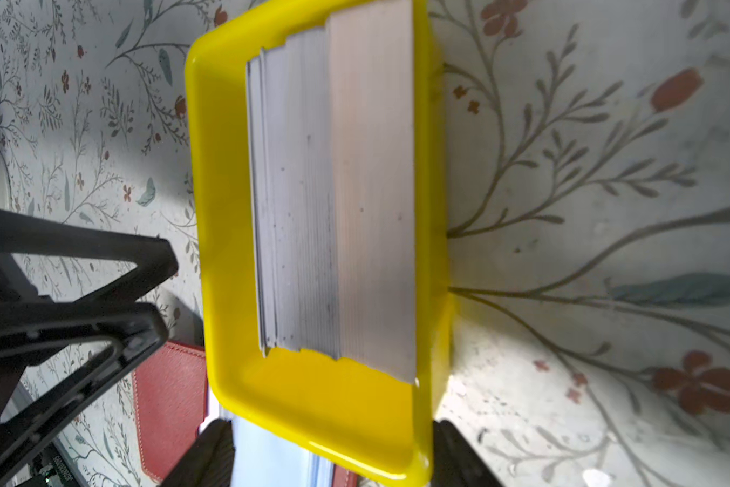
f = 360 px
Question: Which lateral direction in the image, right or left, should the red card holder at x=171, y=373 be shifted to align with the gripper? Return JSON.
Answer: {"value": "right"}

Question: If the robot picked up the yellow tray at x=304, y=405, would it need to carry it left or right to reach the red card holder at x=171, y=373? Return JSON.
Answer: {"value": "left"}

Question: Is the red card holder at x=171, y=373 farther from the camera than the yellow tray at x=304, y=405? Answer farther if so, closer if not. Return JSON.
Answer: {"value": "farther"}

